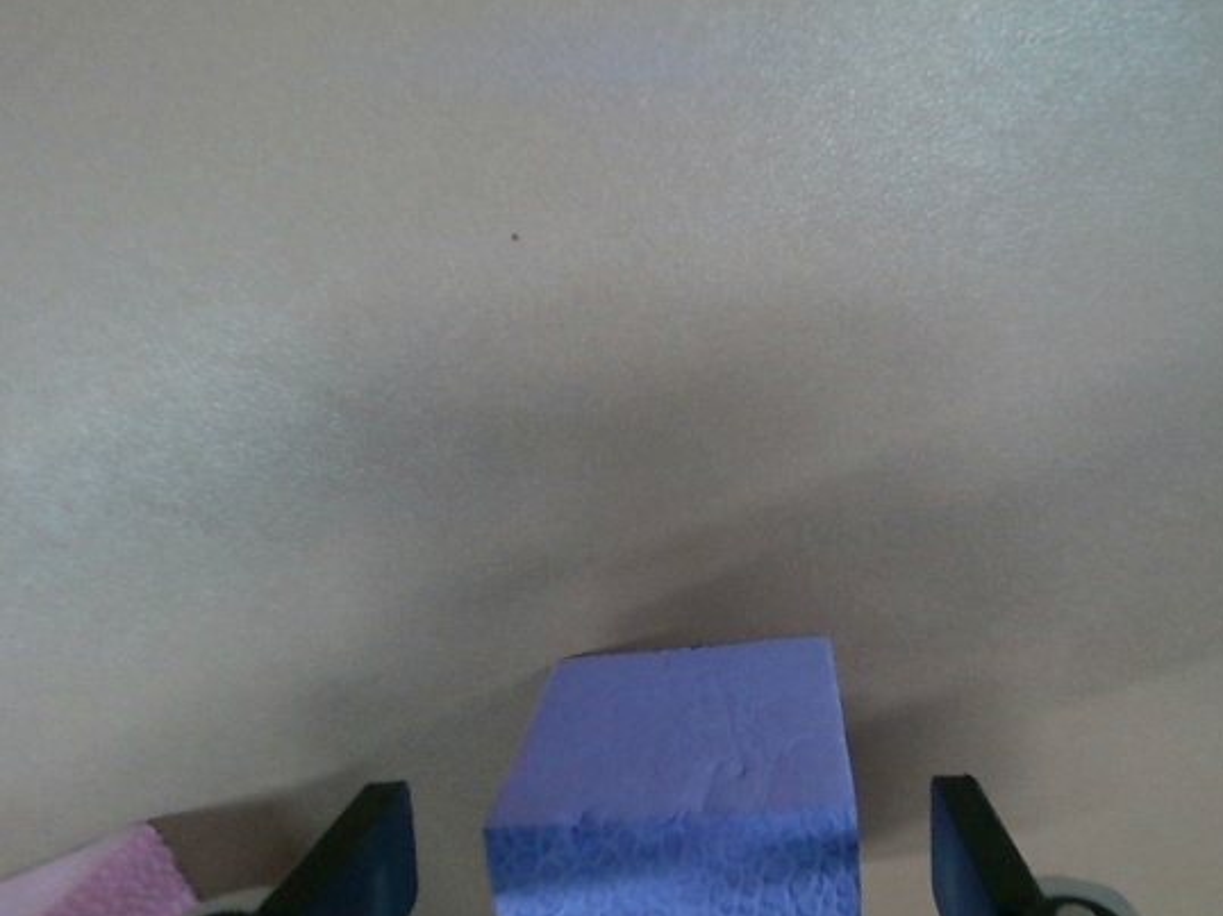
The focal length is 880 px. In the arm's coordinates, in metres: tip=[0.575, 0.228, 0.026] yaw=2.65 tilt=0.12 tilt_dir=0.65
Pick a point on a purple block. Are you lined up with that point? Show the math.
Purple block: at (678, 819)
Going straight down, the gripper lands at: (675, 789)
Error right in the picture: about 0.004 m
Error up in the picture: about 0.016 m (measured in the arm's xy plane; from this camera angle, the point appears below the landing spot)
Picture right, in the arm's axes = (cos(yaw), sin(yaw)) = (cos(2.65), sin(2.65)) = (-0.882, 0.472)
Picture up, in the arm's axes = (-sin(yaw), cos(yaw)) = (-0.472, -0.882)
Move = error right * picture right + error up * picture up = 0.004 * (-0.882, 0.472) + 0.016 * (-0.472, -0.882) = (-0.011, -0.012) m
Target = tip + move = (0.575, 0.228) + (-0.011, -0.012) = (0.564, 0.216) m
Length of the move = sqrt((-0.011)^2 + (-0.012)^2) = 0.016 m
Lined up (within 0.02 m)? 0.016 < 0.02, so yes
